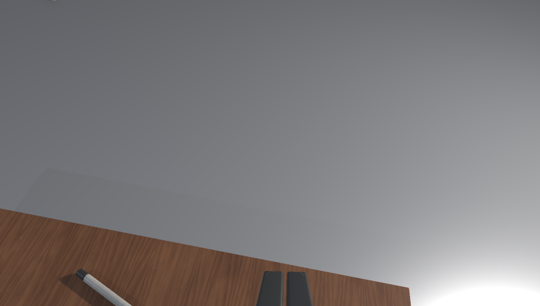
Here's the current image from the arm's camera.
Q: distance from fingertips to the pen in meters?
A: 0.430 m
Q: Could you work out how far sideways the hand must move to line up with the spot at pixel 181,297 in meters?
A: 0.121 m to the left
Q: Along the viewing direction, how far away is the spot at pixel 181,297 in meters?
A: 0.520 m
